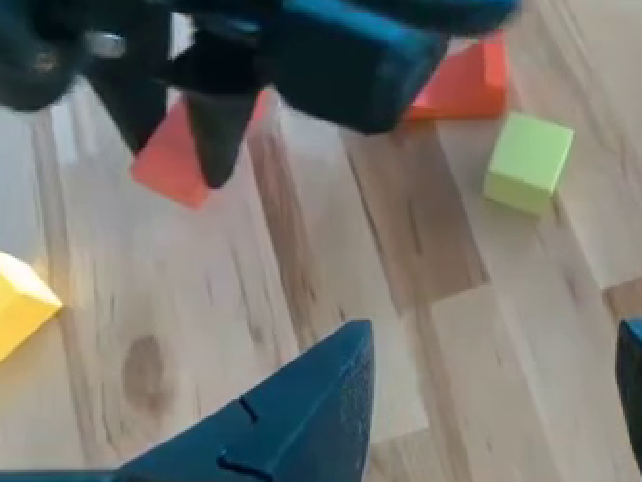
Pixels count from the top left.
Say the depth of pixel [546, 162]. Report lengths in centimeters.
About 25.2 cm from the camera.
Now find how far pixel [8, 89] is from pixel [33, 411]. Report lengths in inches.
The distance is about 6.8 in.
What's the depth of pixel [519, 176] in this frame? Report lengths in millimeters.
253 mm, roughly.
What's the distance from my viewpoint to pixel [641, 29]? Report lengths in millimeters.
It's about 295 mm away.
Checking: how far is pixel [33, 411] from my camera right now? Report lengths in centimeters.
Estimated at 28.7 cm.
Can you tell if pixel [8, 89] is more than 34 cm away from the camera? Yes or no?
No
